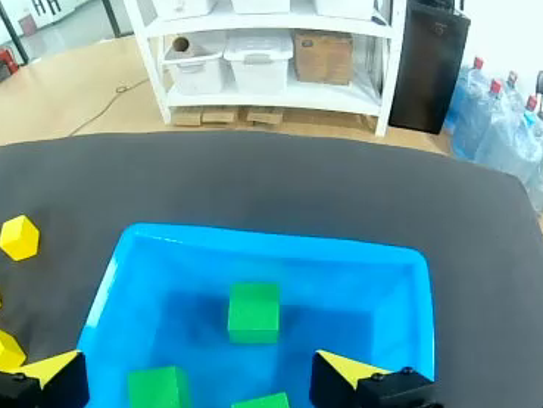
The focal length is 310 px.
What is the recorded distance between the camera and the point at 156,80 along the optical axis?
54.47 inches

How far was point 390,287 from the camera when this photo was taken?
168 millimetres

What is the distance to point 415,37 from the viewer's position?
1.13 m

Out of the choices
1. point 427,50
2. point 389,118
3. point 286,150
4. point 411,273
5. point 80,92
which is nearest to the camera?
point 411,273

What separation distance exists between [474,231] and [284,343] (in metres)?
0.21

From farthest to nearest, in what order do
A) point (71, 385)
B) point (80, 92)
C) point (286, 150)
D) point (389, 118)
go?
point (80, 92) > point (389, 118) > point (286, 150) > point (71, 385)

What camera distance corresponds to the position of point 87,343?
12.4cm

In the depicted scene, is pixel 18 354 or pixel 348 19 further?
pixel 348 19

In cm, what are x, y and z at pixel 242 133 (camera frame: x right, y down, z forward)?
(-3.0, -7.7, 33.1)

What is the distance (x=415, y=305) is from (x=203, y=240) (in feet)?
0.38

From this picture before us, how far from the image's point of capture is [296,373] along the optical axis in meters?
0.18

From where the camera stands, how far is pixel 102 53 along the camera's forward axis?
249.5cm

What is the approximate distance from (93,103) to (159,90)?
0.78 metres

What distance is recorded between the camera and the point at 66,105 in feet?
6.19

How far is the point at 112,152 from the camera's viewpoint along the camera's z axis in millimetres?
325

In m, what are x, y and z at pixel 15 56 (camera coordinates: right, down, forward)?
(-3.271, -2.226, 2.819)

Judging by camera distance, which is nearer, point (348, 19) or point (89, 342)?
point (89, 342)

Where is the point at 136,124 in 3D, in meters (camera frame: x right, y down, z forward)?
(-0.739, -0.471, 1.604)

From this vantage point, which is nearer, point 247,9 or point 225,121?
point 247,9

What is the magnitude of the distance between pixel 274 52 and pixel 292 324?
1.29 m

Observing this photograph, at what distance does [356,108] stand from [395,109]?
0.737 ft

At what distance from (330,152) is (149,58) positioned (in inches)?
52.26

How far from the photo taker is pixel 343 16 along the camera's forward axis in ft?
3.58
